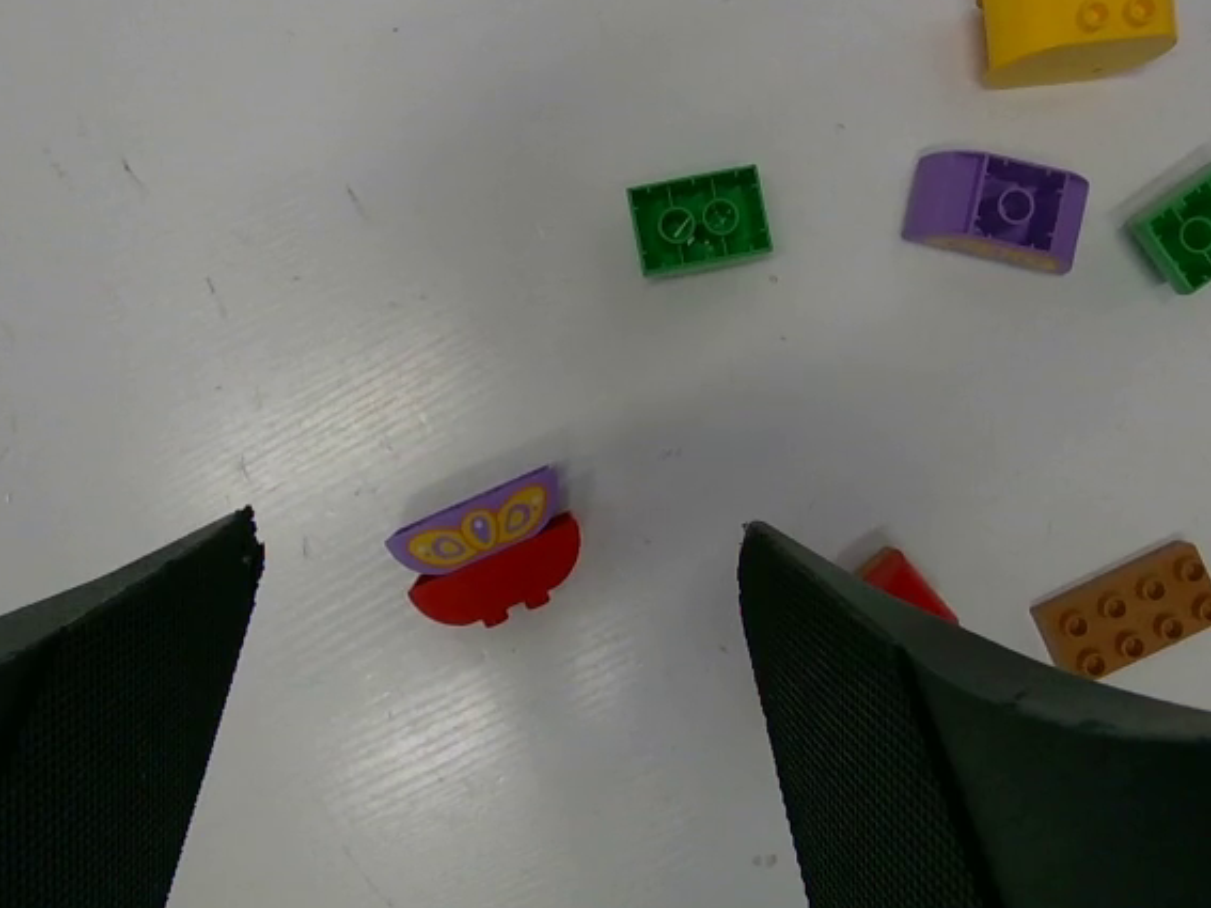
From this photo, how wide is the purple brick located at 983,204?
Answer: 3.5 cm
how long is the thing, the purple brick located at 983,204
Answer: 5.9 cm
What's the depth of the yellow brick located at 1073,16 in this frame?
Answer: 28.1 cm
